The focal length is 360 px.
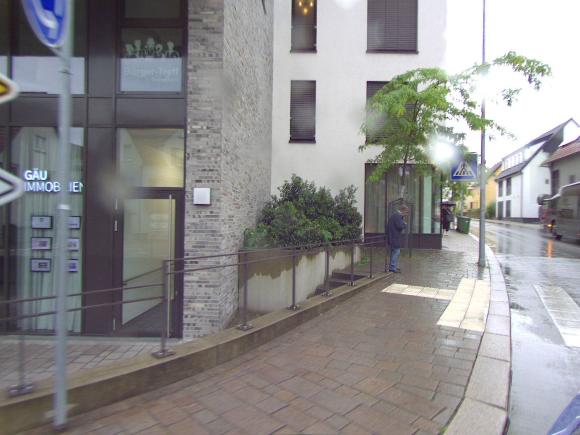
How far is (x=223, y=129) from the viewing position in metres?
6.18

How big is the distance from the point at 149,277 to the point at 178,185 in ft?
8.61

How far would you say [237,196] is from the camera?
746 centimetres

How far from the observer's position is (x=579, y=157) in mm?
28171

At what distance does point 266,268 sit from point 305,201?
3.42 m

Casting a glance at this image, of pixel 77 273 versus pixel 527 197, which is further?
pixel 527 197

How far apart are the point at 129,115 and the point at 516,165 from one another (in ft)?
165

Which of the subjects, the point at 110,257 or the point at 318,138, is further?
the point at 318,138

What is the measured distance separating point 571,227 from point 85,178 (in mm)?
21034

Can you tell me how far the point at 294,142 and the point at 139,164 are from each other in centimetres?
768

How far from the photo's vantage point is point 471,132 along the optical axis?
9.86 metres

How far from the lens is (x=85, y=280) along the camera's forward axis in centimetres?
631

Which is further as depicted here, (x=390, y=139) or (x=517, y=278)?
(x=390, y=139)

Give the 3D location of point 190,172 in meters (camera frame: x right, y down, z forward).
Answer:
(-1.68, -0.73, 6.12)

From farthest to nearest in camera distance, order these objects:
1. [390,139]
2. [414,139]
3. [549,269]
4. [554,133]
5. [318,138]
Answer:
[554,133] → [318,138] → [390,139] → [414,139] → [549,269]

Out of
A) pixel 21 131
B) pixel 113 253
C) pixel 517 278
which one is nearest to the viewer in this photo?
pixel 113 253

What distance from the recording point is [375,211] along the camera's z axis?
1440 centimetres

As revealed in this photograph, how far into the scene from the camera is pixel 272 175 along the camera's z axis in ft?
46.5

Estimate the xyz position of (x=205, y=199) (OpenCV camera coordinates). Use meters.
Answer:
(-1.40, -0.29, 6.03)

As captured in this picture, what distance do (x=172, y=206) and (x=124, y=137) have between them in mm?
1781

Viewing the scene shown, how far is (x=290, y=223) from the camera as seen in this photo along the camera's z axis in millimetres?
8183

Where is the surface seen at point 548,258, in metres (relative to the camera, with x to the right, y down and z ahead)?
(8.40, 1.29, 11.43)

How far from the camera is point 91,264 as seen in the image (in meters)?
6.35
